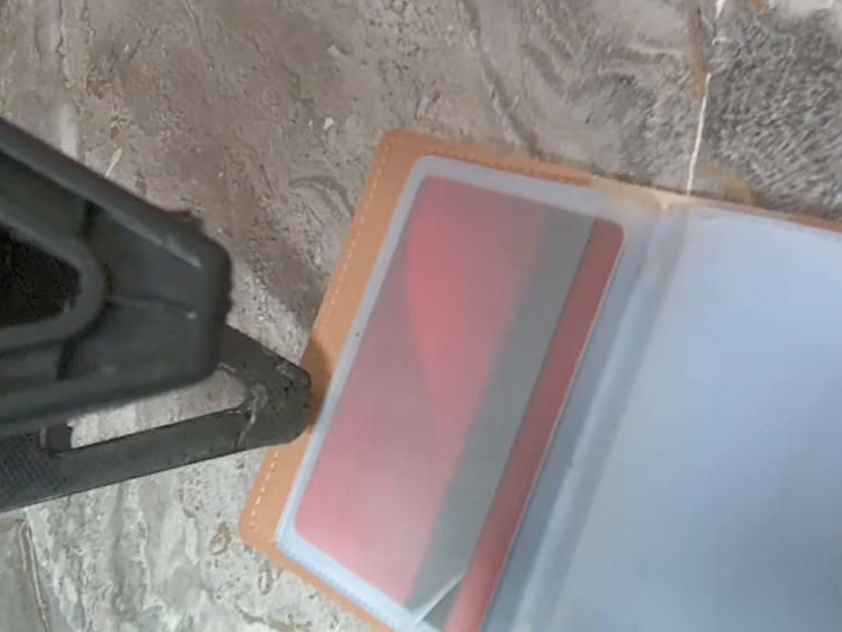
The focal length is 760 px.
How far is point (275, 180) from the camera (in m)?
0.23
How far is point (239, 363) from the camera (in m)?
0.17
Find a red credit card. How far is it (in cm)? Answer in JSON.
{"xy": [454, 386], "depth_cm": 16.4}
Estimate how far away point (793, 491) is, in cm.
12.5
